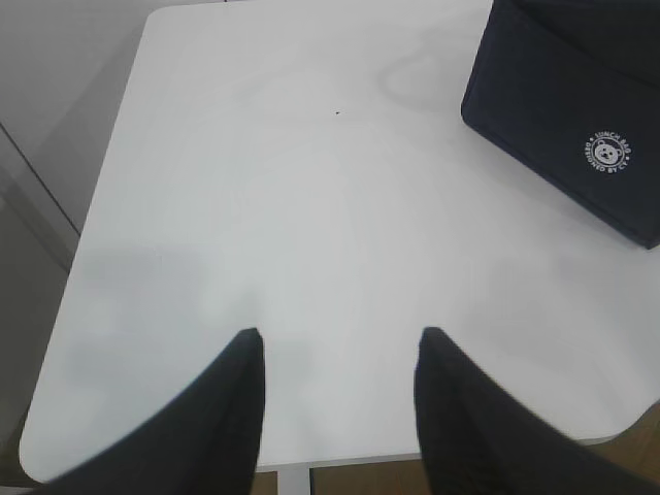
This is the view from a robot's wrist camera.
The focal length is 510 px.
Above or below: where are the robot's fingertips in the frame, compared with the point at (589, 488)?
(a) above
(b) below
(a)
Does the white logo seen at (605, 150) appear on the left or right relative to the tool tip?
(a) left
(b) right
(b)
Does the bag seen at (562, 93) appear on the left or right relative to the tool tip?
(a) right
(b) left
(a)
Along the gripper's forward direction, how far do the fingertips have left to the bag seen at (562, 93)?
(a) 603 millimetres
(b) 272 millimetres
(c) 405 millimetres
(b)
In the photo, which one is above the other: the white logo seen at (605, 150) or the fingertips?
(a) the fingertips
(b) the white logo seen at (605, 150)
(b)
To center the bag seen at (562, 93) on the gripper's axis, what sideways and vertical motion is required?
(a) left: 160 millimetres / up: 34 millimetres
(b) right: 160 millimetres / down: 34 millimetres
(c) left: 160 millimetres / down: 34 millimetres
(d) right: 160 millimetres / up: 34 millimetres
(d)
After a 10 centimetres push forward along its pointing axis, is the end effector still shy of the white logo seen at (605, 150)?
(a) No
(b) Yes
(b)
